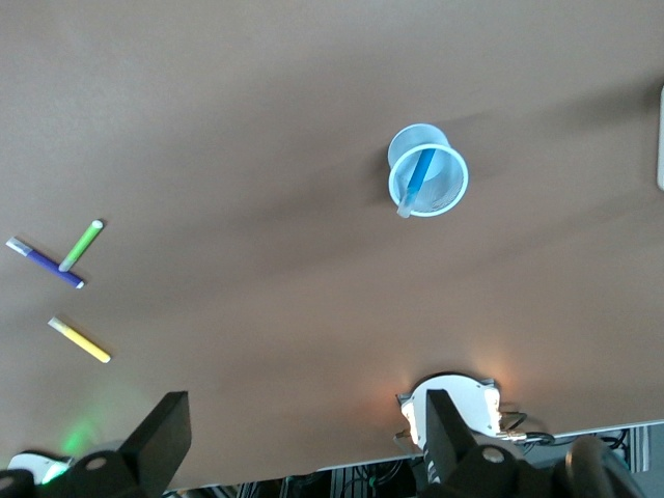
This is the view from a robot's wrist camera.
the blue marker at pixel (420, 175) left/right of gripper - right
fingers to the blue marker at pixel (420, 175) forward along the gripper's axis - 0.343 m
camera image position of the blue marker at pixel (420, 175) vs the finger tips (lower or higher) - higher
